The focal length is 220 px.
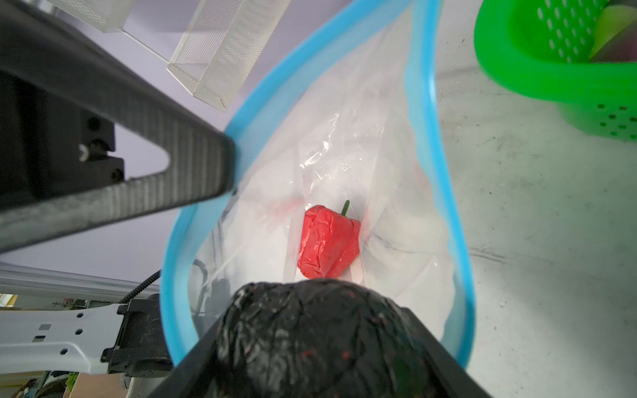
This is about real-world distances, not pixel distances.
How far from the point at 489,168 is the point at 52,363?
1.549ft

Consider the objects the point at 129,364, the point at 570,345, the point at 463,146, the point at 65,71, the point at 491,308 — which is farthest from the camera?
the point at 129,364

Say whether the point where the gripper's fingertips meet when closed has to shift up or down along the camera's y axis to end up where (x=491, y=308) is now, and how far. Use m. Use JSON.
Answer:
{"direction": "down", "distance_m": 0.026}

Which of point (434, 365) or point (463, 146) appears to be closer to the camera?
point (434, 365)

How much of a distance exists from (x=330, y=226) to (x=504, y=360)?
151 mm

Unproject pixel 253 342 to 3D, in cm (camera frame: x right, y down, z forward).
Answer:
(-1.6, 3.8, 6.0)

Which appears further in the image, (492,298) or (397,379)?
(492,298)

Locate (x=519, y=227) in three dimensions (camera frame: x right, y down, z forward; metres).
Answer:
(0.149, 0.024, 0.162)

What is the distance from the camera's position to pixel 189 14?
391 mm

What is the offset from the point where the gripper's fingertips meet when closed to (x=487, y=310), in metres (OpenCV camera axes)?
(0.124, 0.028, 0.064)

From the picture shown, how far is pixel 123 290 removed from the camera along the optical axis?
1.902 ft

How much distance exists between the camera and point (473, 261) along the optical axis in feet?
0.569

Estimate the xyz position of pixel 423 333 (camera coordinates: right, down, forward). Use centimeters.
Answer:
(3.3, 4.0, 6.7)

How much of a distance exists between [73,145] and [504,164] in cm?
26.2

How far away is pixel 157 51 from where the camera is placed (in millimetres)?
402

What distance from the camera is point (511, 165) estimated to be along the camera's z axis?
17.9 centimetres

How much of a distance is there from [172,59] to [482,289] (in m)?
0.533

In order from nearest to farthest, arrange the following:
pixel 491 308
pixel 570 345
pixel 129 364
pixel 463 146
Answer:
pixel 570 345 < pixel 491 308 < pixel 463 146 < pixel 129 364

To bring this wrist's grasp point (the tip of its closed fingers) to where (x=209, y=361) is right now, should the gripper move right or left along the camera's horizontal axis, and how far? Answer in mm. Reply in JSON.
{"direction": "left", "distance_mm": 27}

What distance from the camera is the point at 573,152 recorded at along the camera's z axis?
155 mm

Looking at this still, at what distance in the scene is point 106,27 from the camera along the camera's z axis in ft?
0.932

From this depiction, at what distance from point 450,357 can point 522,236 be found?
14.9 centimetres

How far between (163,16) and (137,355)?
479 millimetres

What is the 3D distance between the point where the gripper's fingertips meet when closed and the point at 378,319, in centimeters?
4.1

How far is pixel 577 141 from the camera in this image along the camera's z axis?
0.156 m

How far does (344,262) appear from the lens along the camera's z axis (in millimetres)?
237

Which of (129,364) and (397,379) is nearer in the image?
(397,379)
